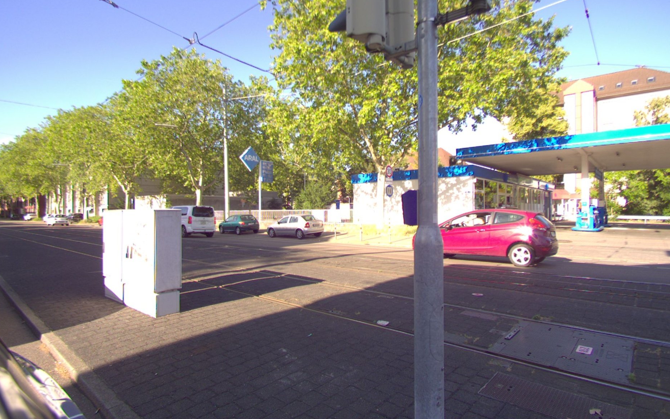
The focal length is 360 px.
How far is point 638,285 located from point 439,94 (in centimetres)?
699

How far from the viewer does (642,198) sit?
4301 cm

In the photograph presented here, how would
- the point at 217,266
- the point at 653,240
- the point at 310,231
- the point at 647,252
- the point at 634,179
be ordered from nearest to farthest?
the point at 217,266, the point at 647,252, the point at 653,240, the point at 310,231, the point at 634,179

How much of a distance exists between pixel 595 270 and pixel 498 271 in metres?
2.39

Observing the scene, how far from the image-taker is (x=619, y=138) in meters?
17.8

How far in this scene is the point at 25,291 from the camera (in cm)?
645

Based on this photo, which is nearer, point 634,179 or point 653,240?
point 653,240

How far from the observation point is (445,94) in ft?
6.37

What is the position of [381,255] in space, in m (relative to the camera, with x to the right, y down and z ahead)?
(1.49, 1.43, 11.56)

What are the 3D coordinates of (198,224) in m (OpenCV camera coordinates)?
(-7.74, 0.81, 20.39)

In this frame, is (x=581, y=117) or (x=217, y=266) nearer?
(x=217, y=266)

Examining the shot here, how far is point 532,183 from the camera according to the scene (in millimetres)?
34195

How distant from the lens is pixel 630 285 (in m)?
6.48

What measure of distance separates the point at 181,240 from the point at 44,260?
8851 mm

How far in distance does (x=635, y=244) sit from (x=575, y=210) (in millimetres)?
38032

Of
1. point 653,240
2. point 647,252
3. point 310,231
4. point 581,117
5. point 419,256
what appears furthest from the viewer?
point 581,117

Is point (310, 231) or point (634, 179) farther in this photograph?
point (634, 179)

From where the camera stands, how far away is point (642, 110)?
44354 mm

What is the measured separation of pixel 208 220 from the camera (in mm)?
20751

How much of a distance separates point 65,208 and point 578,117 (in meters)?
98.4

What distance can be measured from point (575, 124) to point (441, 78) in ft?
193

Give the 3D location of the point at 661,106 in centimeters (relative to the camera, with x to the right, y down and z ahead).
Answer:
(3809, -1166, 4218)

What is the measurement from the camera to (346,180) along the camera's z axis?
72211mm
